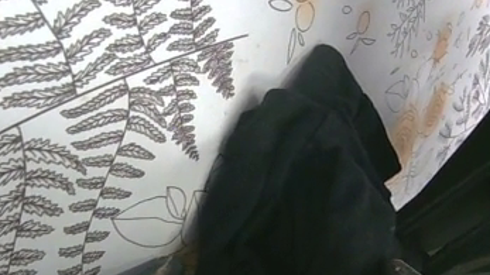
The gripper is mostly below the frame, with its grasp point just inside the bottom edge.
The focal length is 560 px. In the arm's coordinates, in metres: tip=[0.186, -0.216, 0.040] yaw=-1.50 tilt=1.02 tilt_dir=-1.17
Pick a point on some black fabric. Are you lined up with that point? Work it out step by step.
Black fabric: at (294, 229)
Spot straight below the gripper: (280, 269)
Offset right in the picture ≈ 0.009 m
Offset up in the picture ≈ 0.007 m
Picture right, in the arm's axes = (cos(yaw), sin(yaw)) = (cos(-1.50), sin(-1.50)) = (0.071, -0.997)
Picture up, in the arm's axes = (-sin(yaw), cos(yaw)) = (0.997, 0.071)
Move = offset right · picture right + offset up · picture up = 0.009 · (0.071, -0.997) + 0.007 · (0.997, 0.071) = (0.008, -0.008) m
New position = tip + move = (0.186, -0.216) + (0.008, -0.008) = (0.194, -0.224) m
Distance to move = √(0.008² + (-0.008)²) = 0.011 m
Lined up (within 0.02 m)? 0.011 < 0.02, so yes
